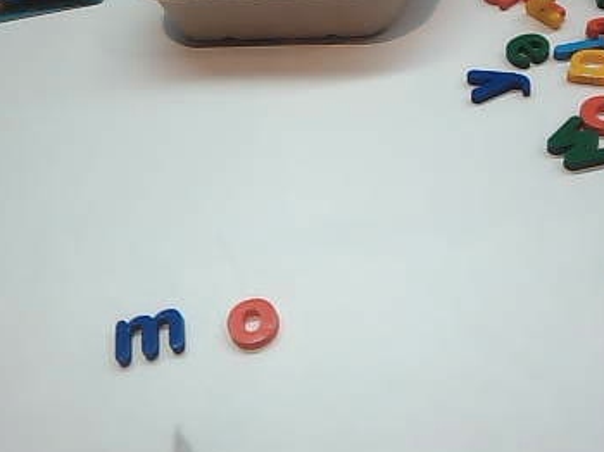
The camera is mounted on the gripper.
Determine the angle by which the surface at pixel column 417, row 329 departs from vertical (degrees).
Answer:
90
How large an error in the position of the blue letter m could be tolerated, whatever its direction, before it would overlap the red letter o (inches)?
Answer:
0.9
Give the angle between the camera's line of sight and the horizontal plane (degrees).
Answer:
51
